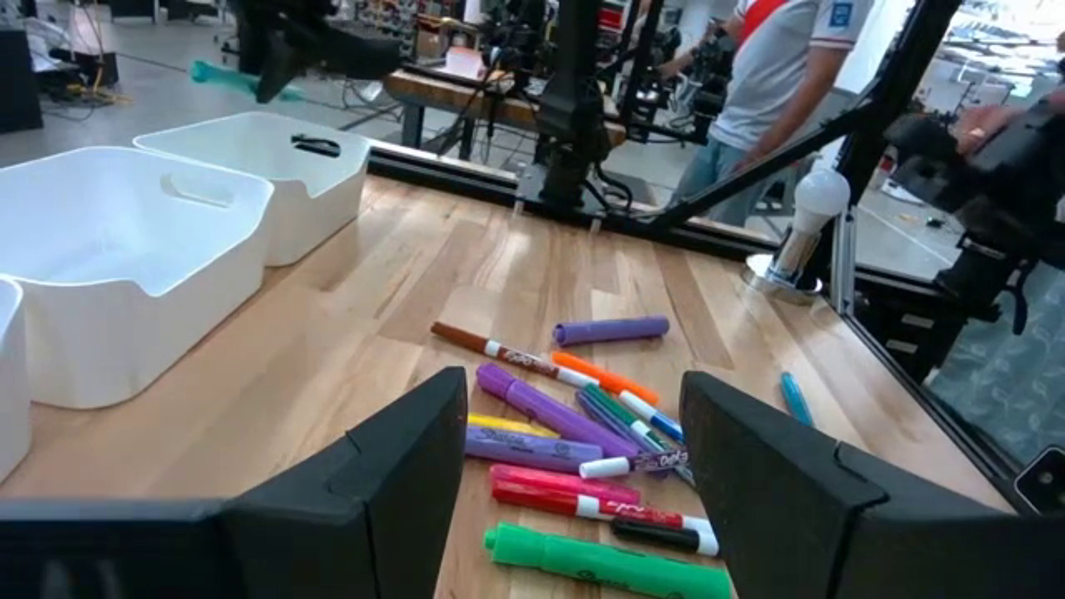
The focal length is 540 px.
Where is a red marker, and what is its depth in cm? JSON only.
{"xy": [549, 499], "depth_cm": 28.9}
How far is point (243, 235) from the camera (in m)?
0.420
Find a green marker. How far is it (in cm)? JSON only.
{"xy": [611, 566], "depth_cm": 25.5}
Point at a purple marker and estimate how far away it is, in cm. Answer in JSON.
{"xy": [511, 390], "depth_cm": 36.4}
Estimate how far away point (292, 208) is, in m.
0.443
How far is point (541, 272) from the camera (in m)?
0.578
